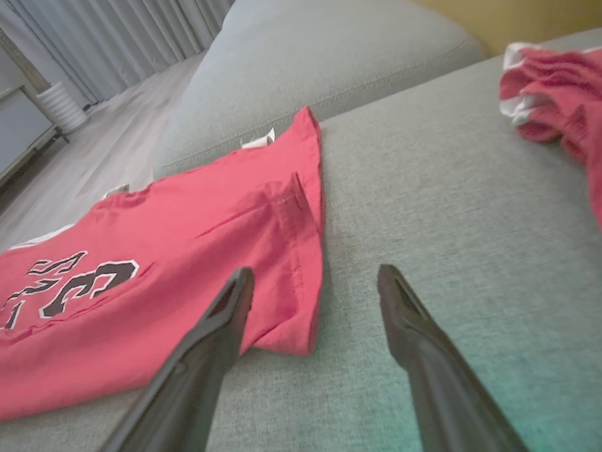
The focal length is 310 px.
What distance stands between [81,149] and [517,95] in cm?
272.2

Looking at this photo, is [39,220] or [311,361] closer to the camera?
[311,361]

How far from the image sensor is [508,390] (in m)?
0.096

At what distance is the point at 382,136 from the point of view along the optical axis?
24.0cm

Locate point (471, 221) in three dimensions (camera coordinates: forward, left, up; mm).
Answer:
(150, -84, 2)

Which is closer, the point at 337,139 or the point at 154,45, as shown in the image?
the point at 337,139

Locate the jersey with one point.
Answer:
[160, 251]

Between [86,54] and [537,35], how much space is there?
392.6 centimetres

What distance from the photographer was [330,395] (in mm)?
114

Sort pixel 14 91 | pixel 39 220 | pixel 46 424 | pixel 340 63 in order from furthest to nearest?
pixel 14 91, pixel 39 220, pixel 340 63, pixel 46 424

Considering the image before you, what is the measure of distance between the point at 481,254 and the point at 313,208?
95mm

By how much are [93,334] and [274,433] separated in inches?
4.58

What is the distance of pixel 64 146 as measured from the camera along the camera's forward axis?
2.574 m

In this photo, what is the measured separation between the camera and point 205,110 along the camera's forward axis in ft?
1.725

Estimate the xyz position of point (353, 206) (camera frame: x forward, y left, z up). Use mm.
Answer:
(187, -32, 12)

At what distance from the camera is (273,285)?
0.483ft

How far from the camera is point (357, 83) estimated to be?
43.7 cm

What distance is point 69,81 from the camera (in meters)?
3.252
